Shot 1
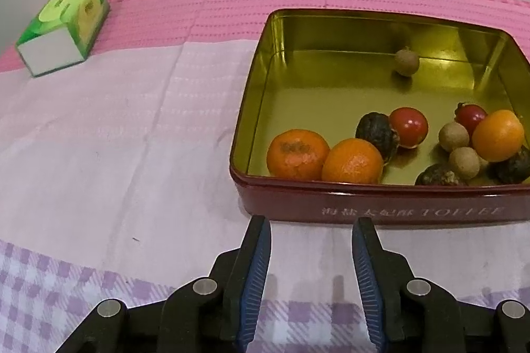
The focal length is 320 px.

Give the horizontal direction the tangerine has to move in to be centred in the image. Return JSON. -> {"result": "left"}
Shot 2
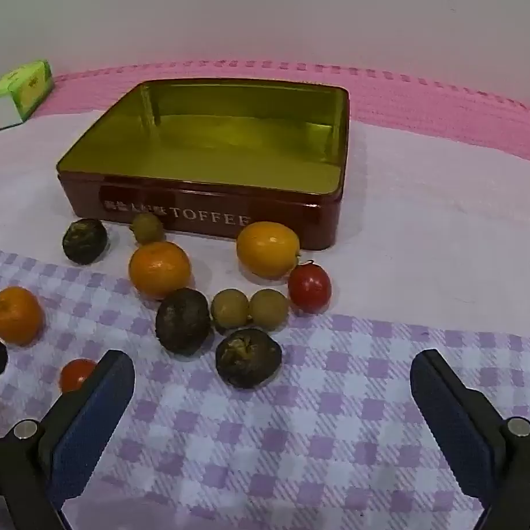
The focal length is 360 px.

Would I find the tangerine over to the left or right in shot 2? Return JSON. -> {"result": "left"}
